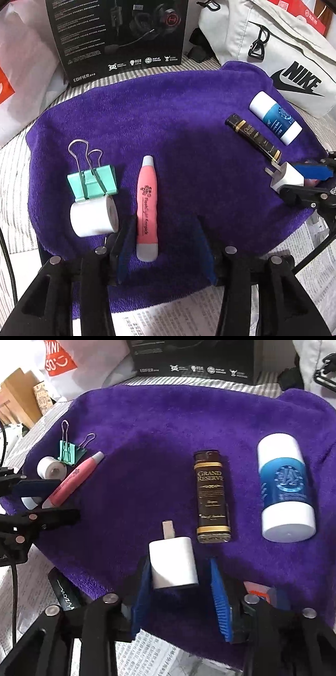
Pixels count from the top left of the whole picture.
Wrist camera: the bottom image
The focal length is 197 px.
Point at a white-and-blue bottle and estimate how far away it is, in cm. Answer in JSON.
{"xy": [287, 489], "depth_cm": 10.7}
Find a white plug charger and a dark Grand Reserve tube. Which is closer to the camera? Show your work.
White plug charger: at (174, 564), depth ≈ 10.8 cm
Dark Grand Reserve tube: at (212, 499), depth ≈ 14.0 cm
Comparison: 10.8 < 14.0
Answer: white plug charger
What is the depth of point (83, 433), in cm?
23.3
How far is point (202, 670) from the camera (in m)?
0.101
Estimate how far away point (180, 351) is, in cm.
22.4
